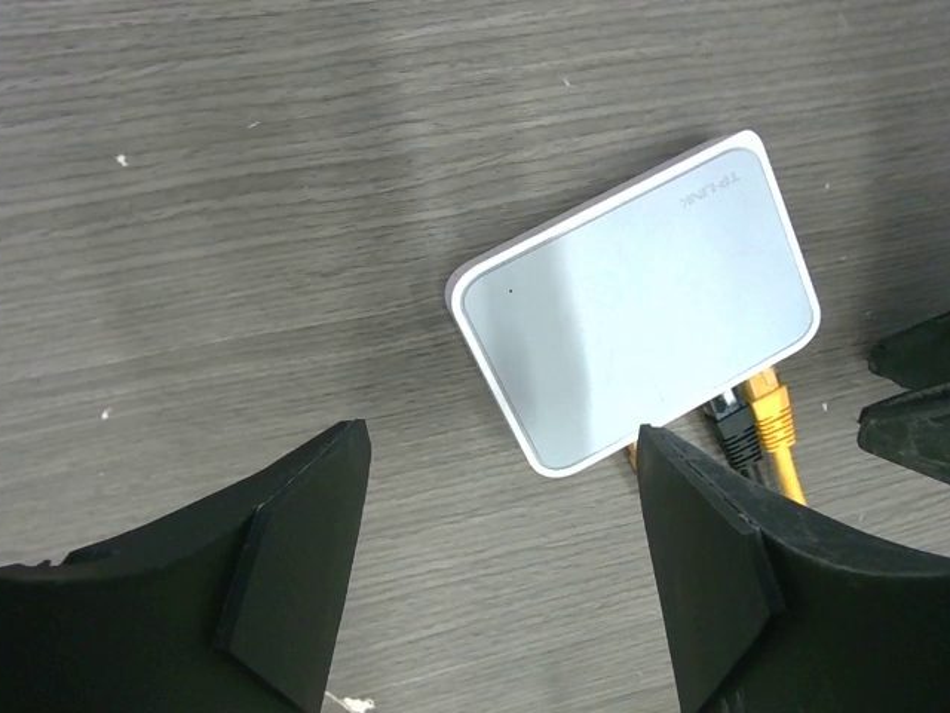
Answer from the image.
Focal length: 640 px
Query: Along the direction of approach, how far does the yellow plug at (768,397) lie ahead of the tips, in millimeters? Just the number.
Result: 43
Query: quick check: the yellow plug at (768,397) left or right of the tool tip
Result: right
